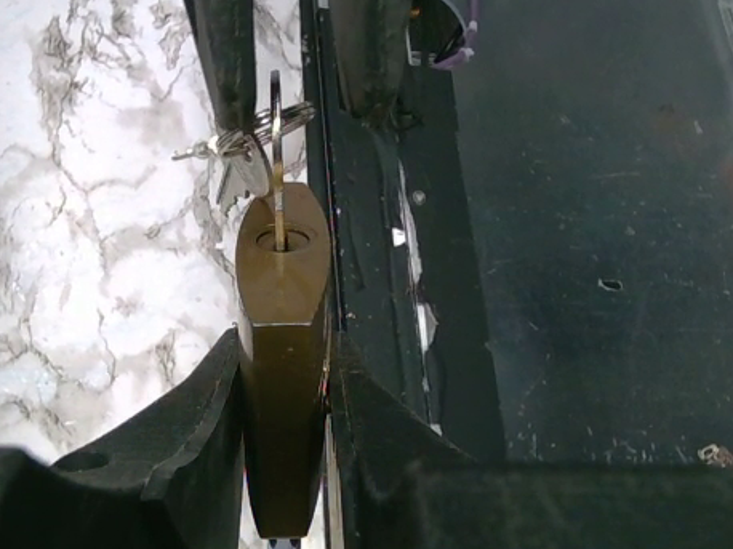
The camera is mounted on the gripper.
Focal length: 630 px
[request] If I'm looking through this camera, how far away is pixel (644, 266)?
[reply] 61.4 cm
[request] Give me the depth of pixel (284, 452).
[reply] 11.7 cm
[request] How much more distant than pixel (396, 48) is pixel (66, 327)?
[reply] 33.5 cm
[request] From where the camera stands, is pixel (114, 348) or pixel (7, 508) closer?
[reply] pixel (7, 508)
